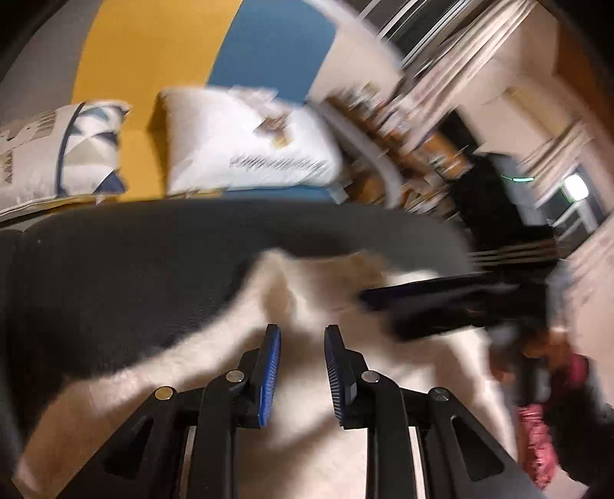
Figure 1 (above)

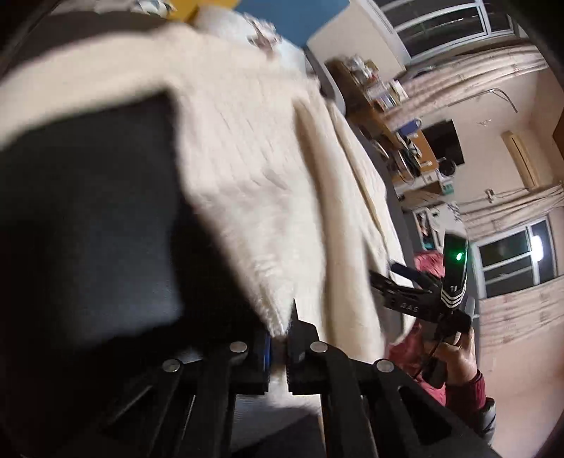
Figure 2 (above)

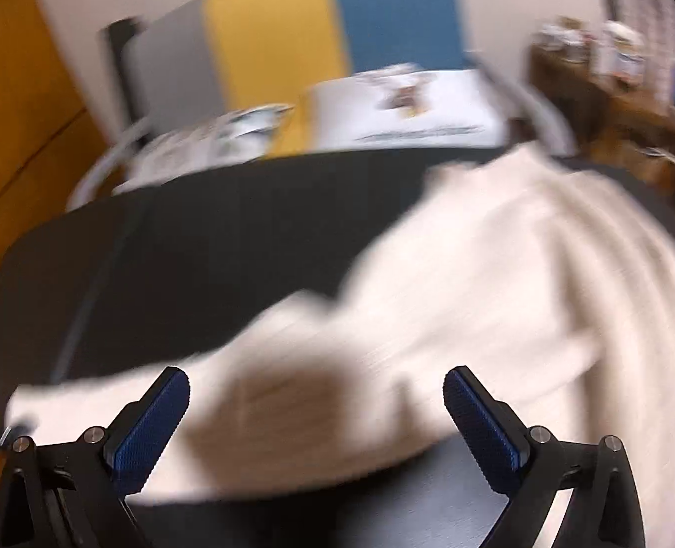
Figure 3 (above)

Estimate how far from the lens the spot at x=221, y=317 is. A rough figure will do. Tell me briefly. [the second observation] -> From the lens, the spot at x=221, y=317 is about 12cm away.
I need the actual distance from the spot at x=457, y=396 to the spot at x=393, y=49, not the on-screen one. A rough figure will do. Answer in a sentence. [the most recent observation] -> The estimated distance from the spot at x=393, y=49 to the spot at x=457, y=396 is 93cm.
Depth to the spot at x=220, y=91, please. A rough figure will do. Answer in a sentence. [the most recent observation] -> Looking through the camera, the spot at x=220, y=91 is about 83cm away.
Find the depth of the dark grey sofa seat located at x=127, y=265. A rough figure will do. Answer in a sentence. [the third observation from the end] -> Seen from the camera, the dark grey sofa seat located at x=127, y=265 lies at a depth of 12cm.
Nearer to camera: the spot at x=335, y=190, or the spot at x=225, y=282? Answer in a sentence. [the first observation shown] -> From the camera's viewpoint, the closer of the spot at x=335, y=190 and the spot at x=225, y=282 is the spot at x=225, y=282.
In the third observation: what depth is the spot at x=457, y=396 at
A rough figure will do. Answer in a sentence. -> The distance from the camera to the spot at x=457, y=396 is 10cm.
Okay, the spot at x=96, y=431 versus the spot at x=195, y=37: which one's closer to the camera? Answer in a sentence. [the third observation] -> Between the spot at x=96, y=431 and the spot at x=195, y=37, the one more in the foreground is the spot at x=96, y=431.
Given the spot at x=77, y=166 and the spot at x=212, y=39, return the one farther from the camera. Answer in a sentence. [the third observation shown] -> Of the two, the spot at x=77, y=166 and the spot at x=212, y=39, the farther is the spot at x=77, y=166.
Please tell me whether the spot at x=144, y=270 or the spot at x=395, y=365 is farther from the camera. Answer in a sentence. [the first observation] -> Between the spot at x=144, y=270 and the spot at x=395, y=365, the object deeper in the scene is the spot at x=395, y=365.
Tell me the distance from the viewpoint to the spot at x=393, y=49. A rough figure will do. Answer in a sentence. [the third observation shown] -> The estimated depth of the spot at x=393, y=49 from the camera is 71cm.
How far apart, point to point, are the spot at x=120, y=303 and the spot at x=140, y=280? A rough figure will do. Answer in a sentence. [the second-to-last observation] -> The direct distance between the spot at x=120, y=303 and the spot at x=140, y=280 works out to 2cm.
